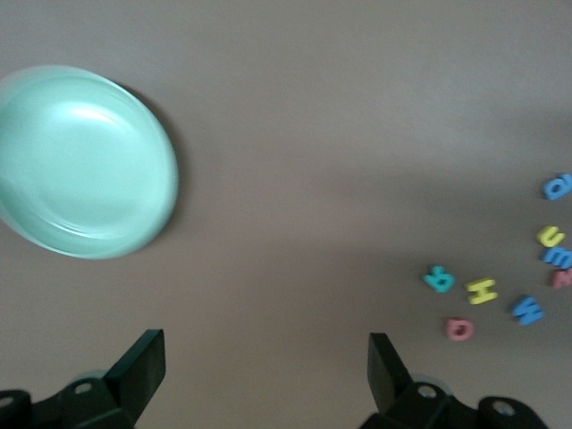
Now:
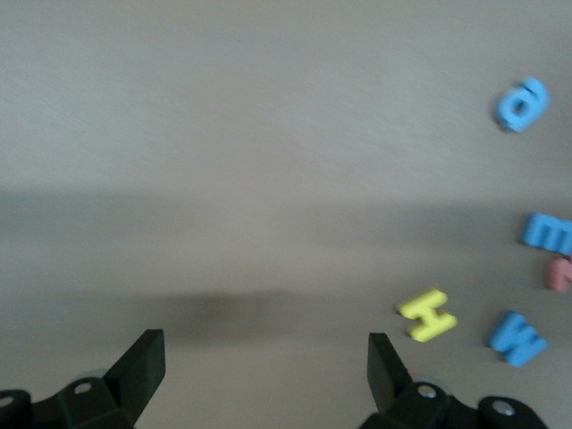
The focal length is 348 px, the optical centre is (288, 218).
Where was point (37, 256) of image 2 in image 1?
[293, 236]
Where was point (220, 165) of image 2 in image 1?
[392, 201]
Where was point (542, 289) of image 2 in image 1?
[547, 285]
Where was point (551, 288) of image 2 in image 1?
[552, 286]
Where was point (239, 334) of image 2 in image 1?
[382, 287]
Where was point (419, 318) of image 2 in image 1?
[476, 291]
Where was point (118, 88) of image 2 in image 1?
[350, 157]
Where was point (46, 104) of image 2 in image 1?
[314, 162]
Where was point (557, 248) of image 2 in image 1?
[559, 265]
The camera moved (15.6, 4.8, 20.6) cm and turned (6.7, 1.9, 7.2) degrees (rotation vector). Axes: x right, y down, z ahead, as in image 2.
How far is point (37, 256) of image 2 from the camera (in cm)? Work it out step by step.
Same point in image 1: (293, 236)
Lens distortion: small
Without the rotation = (293, 236) rotated by (-6.7, -1.9, -7.2) degrees = (286, 277)
Shift in x = 286 - 37 = 249 px
Pixels from centre = 286 - 288 = -2 px
Depth = (focal length * move right - pixels from centre * move ahead) / shift = (348 * 15.6 - (-2) * 20.6) / 249 = (5428.8 - (-41.2)) / 249 = 5470 / 249 = 22.0 cm
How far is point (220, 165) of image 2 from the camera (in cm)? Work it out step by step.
Same point in image 1: (392, 201)
Lens distortion: small
Without the rotation = (392, 201) rotated by (-6.7, -1.9, -7.2) degrees = (379, 230)
Shift in x = 379 - 220 = 159 px
Pixels from centre = 379 - 288 = 91 px
Depth = (focal length * move right - pixels from centre * move ahead) / shift = (348 * 15.6 - 91 * 20.6) / 159 = (5428.8 - 1874.6) / 159 = 3554.2 / 159 = 22.4 cm
